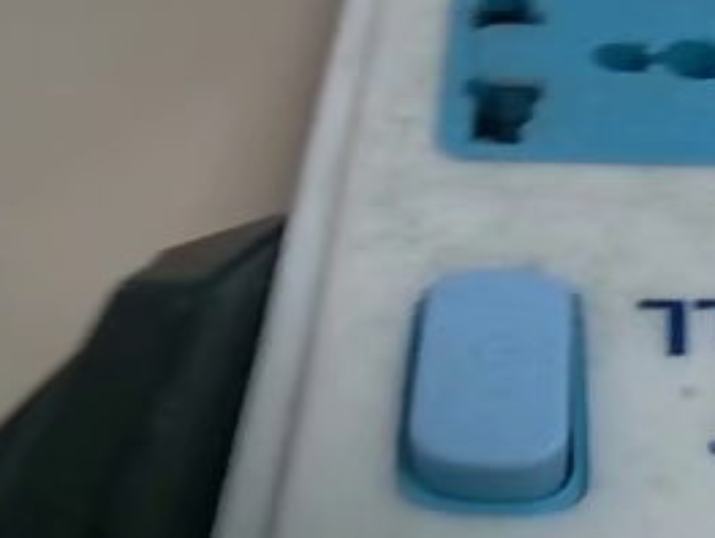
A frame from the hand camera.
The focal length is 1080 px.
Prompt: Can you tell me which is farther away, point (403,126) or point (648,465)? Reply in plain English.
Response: Point (403,126) is the more distant one.

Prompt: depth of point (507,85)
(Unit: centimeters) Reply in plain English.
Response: Point (507,85) sits about 10.0 cm away.

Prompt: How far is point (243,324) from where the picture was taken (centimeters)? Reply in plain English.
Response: Close to 8.4 cm.

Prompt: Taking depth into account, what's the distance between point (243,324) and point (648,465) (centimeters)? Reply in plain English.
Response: About 3.2 cm, straight-line.

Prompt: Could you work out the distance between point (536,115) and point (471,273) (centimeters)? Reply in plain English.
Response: It comes to 2.3 cm.

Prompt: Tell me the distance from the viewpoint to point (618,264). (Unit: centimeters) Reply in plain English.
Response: 8.1 cm or so.

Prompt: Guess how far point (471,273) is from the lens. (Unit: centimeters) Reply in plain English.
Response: 7.8 cm.

